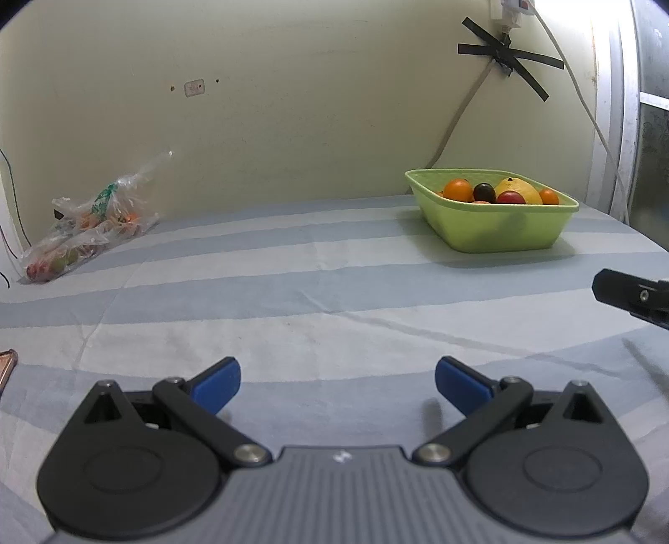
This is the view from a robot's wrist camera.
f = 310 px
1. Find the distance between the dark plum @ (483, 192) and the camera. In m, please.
0.274
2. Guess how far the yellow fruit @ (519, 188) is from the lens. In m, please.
0.268
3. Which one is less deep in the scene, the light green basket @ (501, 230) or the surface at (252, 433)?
surface at (252, 433)
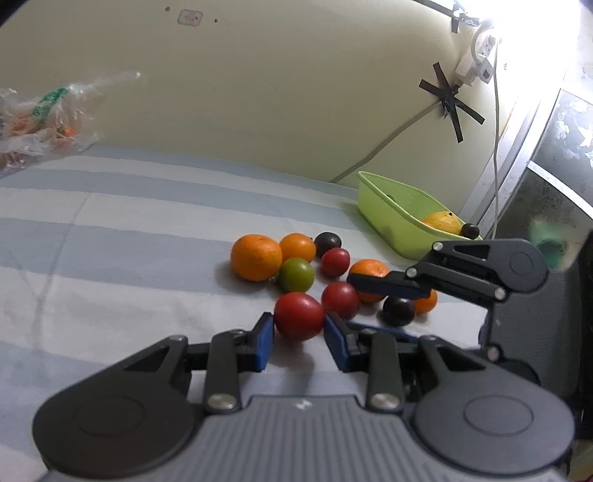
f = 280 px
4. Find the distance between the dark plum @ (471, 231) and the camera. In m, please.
0.315
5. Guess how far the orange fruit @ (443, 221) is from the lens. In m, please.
0.333
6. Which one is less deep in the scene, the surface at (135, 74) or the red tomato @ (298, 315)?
red tomato @ (298, 315)
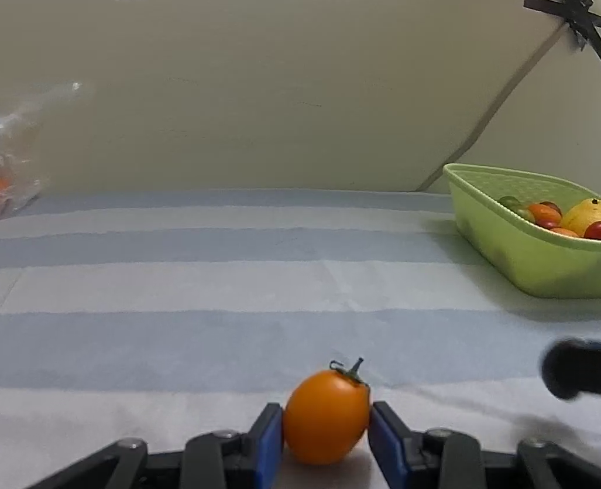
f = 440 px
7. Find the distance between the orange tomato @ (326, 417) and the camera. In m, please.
0.132
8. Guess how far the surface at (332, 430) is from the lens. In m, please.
0.131
